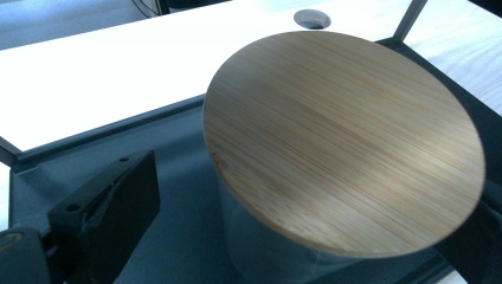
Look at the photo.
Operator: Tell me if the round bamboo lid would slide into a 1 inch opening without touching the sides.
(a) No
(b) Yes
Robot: (a) No
